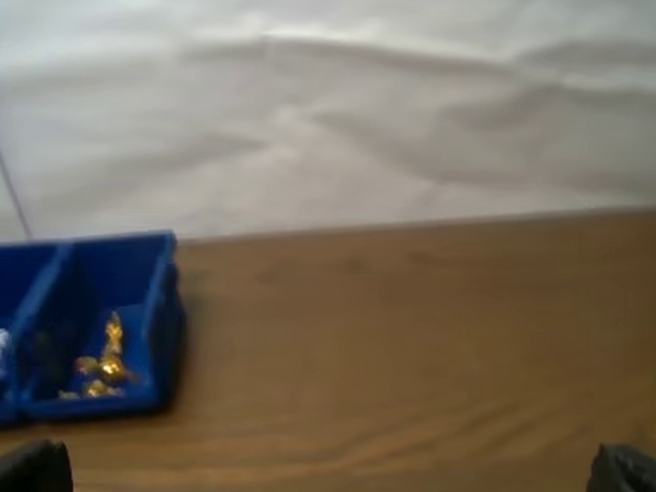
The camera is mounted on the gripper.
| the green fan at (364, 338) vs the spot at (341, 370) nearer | Not in frame. |
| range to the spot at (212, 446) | 40.0 centimeters. |
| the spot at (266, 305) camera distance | 54.2 centimeters. |
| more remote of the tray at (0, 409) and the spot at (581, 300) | The spot at (581, 300). |
